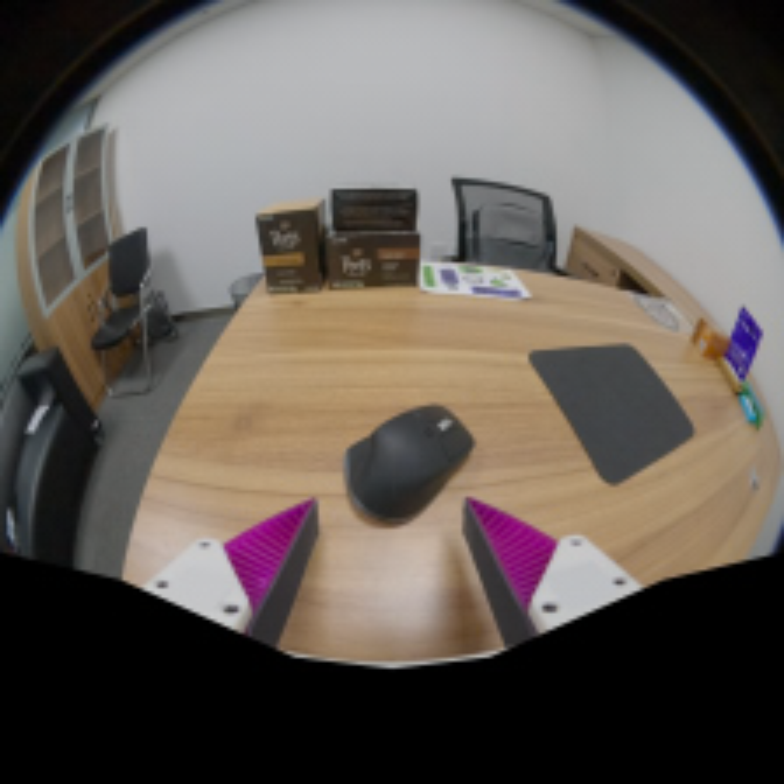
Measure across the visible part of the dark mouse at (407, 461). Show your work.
Actual size: about 6.4 cm
Edge pixels: (383, 428), (432, 496)
Size in pixels = sqrt((432 - 383)^2 + (496 - 428)^2) = 84 px
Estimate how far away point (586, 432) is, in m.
0.282
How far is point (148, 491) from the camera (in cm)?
21.7
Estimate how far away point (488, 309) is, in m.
0.451
